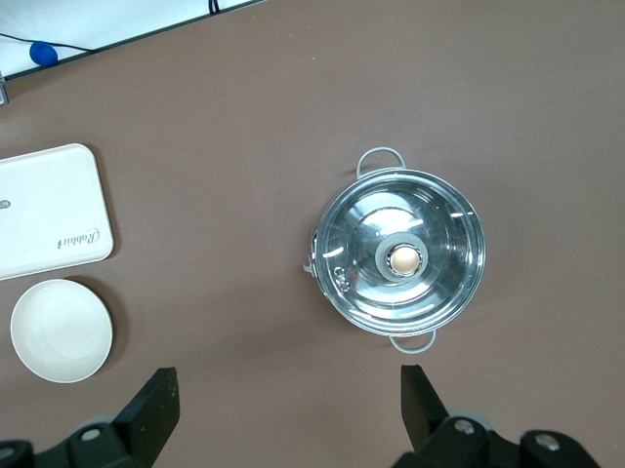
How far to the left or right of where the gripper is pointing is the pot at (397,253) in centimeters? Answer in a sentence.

It's 12.1 centimetres right.

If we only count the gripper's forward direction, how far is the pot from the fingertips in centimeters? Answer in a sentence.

I'd say 32.8 centimetres.

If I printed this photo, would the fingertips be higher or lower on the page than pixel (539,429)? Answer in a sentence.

The fingertips are higher in the photo.

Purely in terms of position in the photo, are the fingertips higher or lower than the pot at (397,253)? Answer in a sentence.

The fingertips are lower in the photo.

